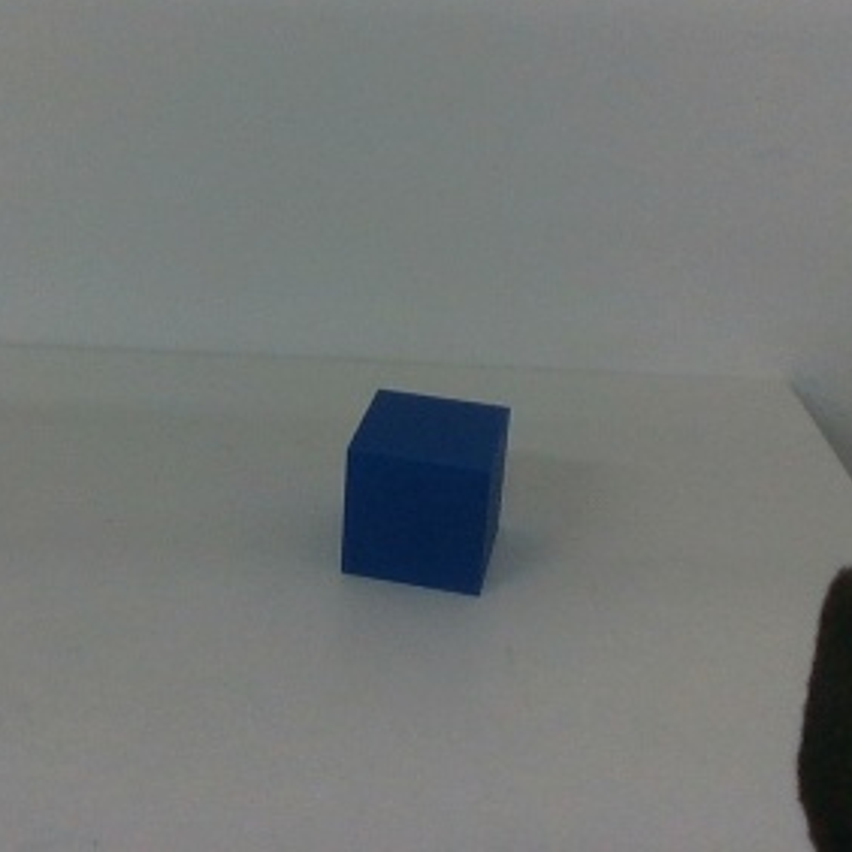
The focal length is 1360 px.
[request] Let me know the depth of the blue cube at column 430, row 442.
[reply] Looks like 46.9 cm.
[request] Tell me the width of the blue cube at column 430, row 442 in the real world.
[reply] Around 5.0 cm across.
